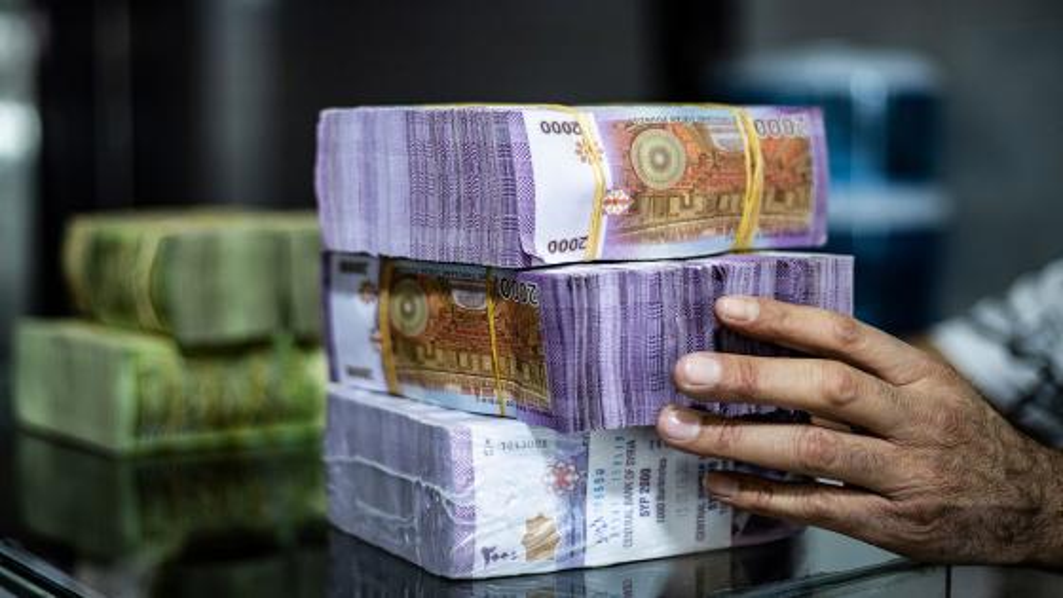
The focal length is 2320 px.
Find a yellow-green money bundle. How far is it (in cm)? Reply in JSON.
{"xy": [179, 333], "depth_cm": 134.8}
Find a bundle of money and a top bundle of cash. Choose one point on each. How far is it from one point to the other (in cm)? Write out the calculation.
Bundle of money: at (553, 329), depth ≈ 98.7 cm
Top bundle of cash: at (568, 181), depth ≈ 99.9 cm
Offset across the image ≈ 6.4 cm
Depth offset = 99.9 − 98.7 = 1.2 cm
Straight-line distance = √(offset across the image² + depth offset²) = √(6.4² + 1.2²) = 6.5 cm
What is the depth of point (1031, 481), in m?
1.045
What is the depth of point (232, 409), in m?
1.373
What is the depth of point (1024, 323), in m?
1.521
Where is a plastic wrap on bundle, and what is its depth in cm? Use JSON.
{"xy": [519, 490], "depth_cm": 102.2}
